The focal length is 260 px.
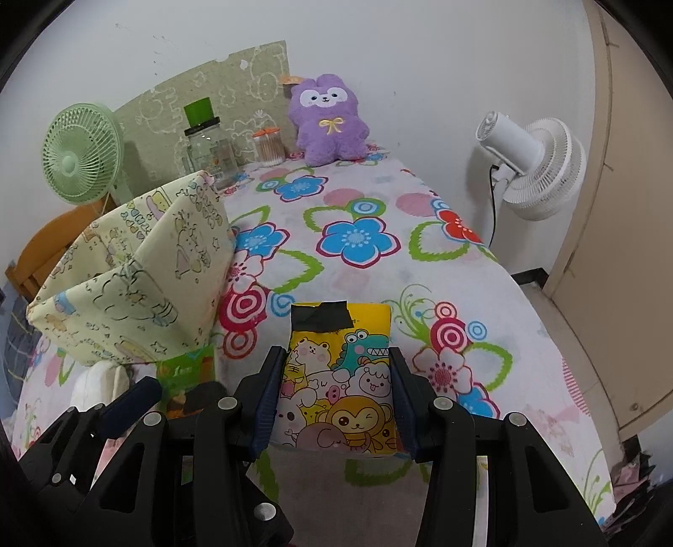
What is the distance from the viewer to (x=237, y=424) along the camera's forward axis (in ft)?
0.230

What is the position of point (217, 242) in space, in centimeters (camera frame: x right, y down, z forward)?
(-10.9, -4.2, 22.1)

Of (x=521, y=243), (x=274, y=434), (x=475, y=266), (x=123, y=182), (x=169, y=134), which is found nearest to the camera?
(x=274, y=434)

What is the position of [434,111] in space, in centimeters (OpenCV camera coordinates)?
(24.7, -43.6, 49.3)

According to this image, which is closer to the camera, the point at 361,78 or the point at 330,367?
the point at 330,367

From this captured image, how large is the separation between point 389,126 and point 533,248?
0.851 meters

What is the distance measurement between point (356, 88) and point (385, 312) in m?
0.558

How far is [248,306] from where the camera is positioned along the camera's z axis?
0.684ft

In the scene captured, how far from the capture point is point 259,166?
49.2 centimetres

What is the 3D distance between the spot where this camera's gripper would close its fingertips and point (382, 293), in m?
0.084

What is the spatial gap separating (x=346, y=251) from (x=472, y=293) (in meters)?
0.119

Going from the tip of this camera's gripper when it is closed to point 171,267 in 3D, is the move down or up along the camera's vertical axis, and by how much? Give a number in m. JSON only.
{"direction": "up", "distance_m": 0.050}

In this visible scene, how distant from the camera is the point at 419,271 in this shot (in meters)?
0.209

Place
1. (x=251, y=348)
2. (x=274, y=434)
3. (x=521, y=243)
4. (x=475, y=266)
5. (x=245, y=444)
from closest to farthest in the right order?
(x=245, y=444), (x=274, y=434), (x=251, y=348), (x=475, y=266), (x=521, y=243)

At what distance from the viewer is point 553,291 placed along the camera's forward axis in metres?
0.912

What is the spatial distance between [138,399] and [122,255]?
232 mm

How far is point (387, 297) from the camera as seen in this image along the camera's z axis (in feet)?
0.637

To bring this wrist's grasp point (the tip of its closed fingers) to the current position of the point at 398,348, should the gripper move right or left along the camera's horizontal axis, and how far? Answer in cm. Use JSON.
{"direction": "right", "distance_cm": 2.7}

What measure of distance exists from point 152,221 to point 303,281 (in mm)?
187

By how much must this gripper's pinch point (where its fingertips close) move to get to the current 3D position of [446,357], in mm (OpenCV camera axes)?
(71, 8, 22)

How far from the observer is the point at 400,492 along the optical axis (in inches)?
3.94

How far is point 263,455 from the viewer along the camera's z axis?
12.3 centimetres

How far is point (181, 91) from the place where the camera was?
37.4 cm

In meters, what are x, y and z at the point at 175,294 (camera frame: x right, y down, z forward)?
(-0.102, 0.004, 0.145)

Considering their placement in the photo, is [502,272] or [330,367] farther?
[502,272]

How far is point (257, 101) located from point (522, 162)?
0.602 m

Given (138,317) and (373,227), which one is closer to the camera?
(138,317)
